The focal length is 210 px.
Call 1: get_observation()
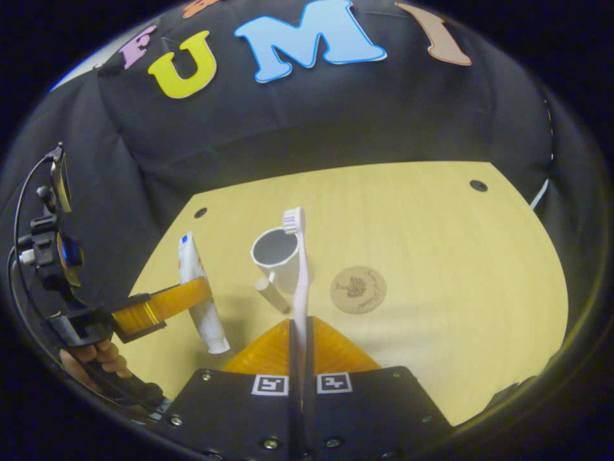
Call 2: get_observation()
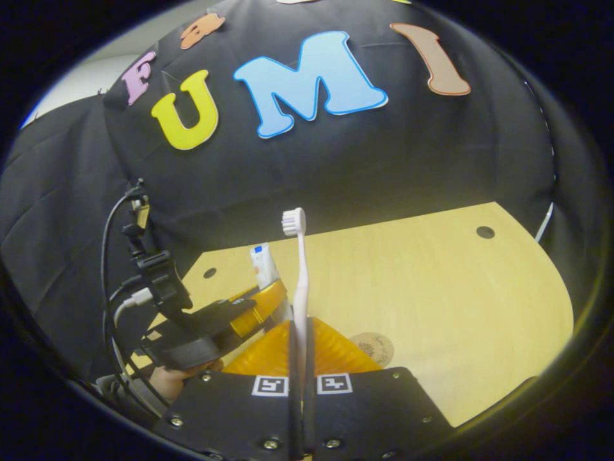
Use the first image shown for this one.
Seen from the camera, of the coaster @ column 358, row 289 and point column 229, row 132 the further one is point column 229, row 132.
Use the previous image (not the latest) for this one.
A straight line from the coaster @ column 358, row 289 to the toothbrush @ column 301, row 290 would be 20.1 centimetres long.
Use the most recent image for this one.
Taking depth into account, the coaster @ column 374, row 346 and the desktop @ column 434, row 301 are 15.4 centimetres apart.
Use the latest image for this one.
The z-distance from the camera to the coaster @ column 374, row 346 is 28.6 centimetres.
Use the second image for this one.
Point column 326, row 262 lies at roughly 54.1 centimetres from the camera.
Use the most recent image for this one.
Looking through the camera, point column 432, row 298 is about 32.6 centimetres away.
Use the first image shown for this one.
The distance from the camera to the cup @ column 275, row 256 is 35.6 centimetres.
